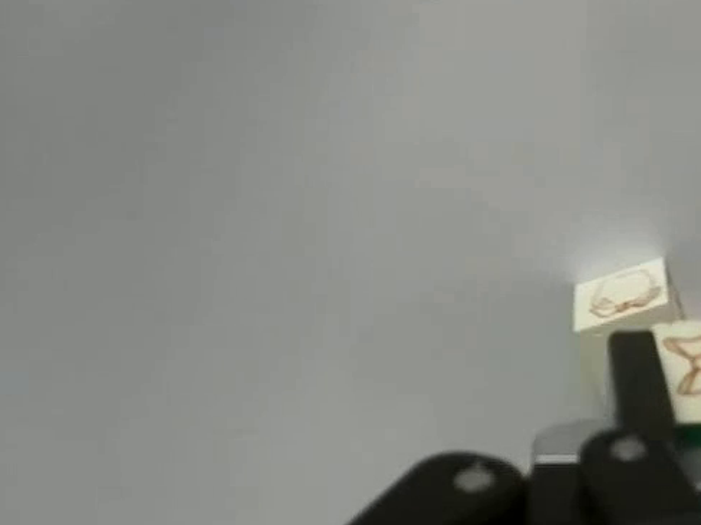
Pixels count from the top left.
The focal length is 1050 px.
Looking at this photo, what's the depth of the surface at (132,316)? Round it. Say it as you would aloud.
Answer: fifteen inches
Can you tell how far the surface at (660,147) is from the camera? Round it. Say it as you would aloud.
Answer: twelve inches
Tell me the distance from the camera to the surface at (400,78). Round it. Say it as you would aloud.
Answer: twelve inches
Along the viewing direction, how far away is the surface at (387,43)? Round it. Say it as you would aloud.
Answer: twelve inches
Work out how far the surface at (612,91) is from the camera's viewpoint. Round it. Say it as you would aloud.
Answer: twelve inches
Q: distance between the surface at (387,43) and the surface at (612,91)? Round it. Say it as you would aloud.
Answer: three inches
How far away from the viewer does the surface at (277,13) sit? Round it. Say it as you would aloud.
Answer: twelve inches
